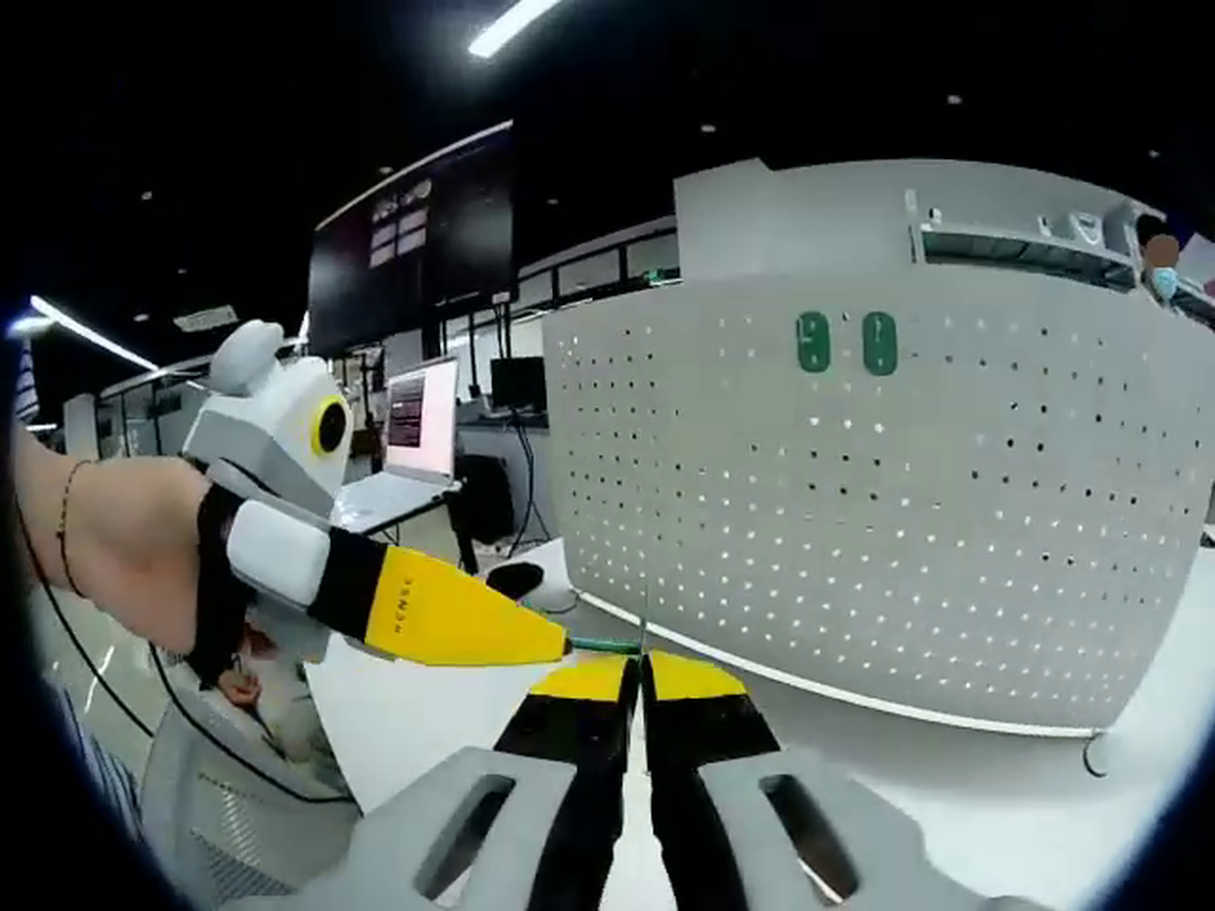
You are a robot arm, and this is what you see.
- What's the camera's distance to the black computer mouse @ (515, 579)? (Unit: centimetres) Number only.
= 55.9
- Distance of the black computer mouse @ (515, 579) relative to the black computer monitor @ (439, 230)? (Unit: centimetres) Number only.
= 59.6
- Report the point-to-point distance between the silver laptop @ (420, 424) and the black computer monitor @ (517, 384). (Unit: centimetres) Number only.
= 216.0
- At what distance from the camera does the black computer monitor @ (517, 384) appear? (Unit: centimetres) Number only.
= 281.1
